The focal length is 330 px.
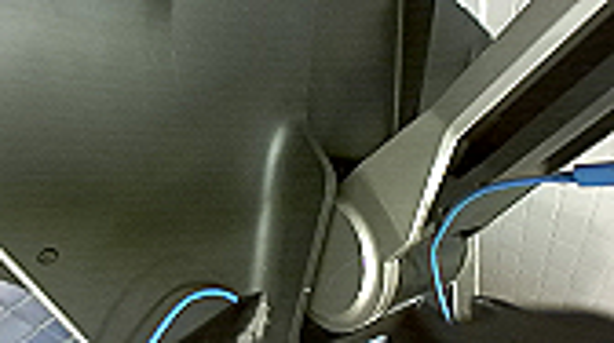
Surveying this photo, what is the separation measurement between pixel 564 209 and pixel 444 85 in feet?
2.76

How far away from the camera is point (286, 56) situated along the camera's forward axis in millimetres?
266

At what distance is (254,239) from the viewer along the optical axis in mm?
271

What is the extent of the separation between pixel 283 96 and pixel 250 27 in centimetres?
5.7

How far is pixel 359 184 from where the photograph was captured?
0.853 ft

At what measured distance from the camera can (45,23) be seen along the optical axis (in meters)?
0.17

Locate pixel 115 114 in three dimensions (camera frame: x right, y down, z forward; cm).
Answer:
(-11.0, -3.9, 19.2)

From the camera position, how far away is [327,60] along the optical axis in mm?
346

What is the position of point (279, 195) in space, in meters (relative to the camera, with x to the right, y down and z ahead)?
(-0.018, 0.012, 0.270)

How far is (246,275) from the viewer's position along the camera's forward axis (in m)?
0.27

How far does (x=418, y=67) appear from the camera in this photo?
413mm

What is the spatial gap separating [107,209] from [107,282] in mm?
46

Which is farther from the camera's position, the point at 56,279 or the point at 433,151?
the point at 433,151

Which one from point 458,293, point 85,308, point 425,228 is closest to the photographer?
point 85,308

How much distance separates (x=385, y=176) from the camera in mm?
248

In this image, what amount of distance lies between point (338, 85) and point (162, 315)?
0.907ft

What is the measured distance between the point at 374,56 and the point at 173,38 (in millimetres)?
263

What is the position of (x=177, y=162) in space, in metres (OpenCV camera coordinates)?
(-0.084, -0.013, 0.221)

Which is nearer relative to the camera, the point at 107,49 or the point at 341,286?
the point at 107,49

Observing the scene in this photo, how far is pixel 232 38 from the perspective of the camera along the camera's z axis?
0.765ft

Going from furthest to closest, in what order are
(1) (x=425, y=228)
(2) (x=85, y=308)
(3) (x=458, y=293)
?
(3) (x=458, y=293) → (1) (x=425, y=228) → (2) (x=85, y=308)

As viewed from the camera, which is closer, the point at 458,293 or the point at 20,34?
the point at 20,34

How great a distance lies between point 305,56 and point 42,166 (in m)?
0.20
